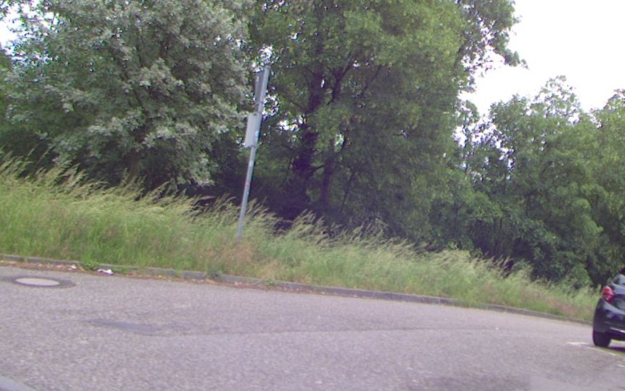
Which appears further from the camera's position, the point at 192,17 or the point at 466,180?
the point at 466,180

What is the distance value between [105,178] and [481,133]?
1976 cm

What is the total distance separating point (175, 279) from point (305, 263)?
269cm

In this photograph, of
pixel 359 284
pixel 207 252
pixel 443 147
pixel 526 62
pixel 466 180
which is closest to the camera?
pixel 207 252

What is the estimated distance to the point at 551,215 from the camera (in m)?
34.4

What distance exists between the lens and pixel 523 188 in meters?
33.3

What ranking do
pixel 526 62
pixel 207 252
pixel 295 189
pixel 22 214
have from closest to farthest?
pixel 22 214
pixel 207 252
pixel 295 189
pixel 526 62

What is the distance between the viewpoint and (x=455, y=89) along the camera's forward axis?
79.9 feet

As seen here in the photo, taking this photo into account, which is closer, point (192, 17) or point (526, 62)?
point (192, 17)

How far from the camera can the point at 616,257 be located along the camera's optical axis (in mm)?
35770

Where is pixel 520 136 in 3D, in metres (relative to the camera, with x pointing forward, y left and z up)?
(36.87, -11.30, 3.09)

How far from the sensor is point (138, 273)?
10.2 metres

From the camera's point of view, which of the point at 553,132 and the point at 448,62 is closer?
the point at 448,62

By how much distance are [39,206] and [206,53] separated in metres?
6.49

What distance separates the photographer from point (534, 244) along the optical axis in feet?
106

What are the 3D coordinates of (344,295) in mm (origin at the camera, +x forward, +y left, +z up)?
(12385, -597, -1687)

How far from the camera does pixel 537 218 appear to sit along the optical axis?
35740mm

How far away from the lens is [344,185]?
1038 inches

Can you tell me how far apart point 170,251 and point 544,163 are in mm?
26817

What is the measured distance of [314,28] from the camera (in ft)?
62.3

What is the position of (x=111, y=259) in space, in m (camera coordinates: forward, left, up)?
(10.18, 2.78, -0.85)

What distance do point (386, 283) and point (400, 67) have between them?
6562 millimetres

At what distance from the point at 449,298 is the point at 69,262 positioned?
809 centimetres
